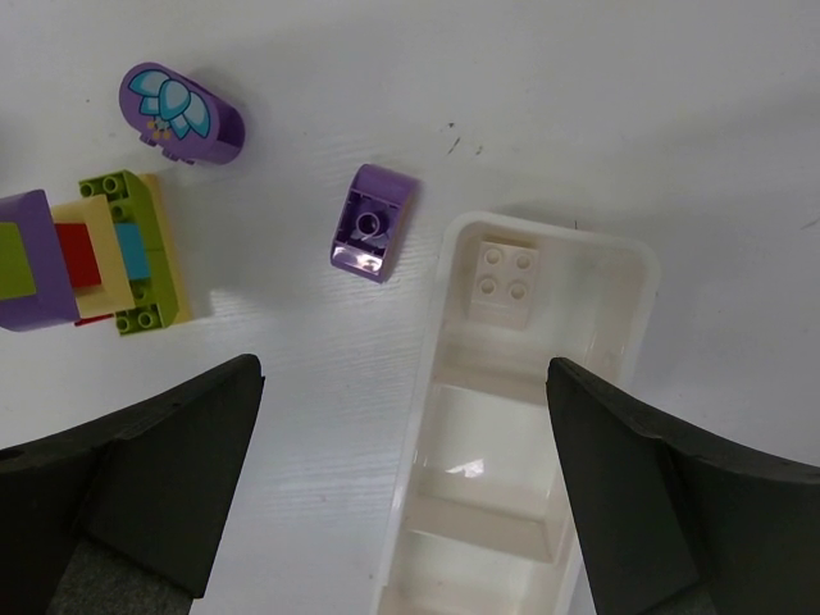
Q1. Is it the purple brick seen at column 377, row 205 or the lime green lego seen at column 16, row 272 that's farther from the camera? Answer in JSON.
A1. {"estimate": "purple brick"}

Q2. I'm curious how wide the purple brick seen at column 377, row 205 is. Answer in inches. Answer in JSON.
A2. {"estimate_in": 1.4}

Q3. Give the true size of the purple brick seen at column 377, row 205 along its longest axis. Answer in inches. Answer in JSON.
A3. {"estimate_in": 2.4}

